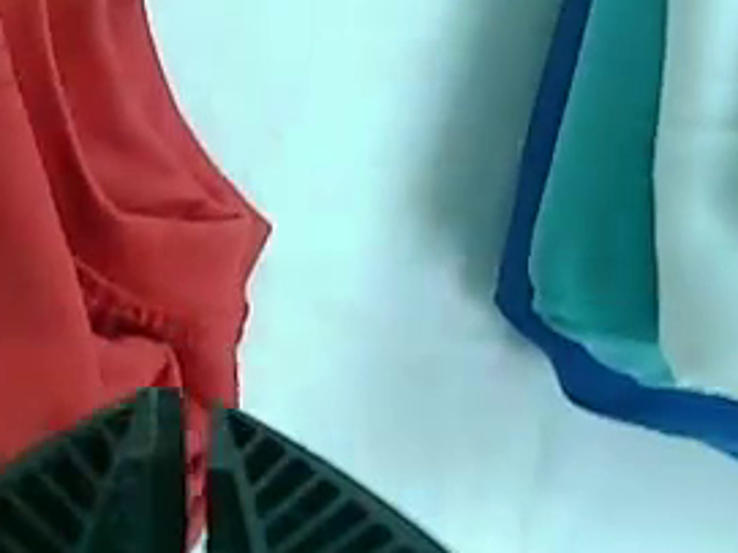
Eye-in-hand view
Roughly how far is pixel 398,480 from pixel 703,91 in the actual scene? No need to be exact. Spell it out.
Nine centimetres
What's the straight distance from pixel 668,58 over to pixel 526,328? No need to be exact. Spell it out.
Five centimetres
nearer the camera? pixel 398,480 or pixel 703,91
Pixel 703,91
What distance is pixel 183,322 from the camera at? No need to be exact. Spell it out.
Twenty centimetres
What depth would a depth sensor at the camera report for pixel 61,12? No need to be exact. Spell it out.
Twenty centimetres
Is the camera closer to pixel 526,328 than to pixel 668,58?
No
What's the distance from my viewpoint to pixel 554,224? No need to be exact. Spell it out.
Twenty centimetres
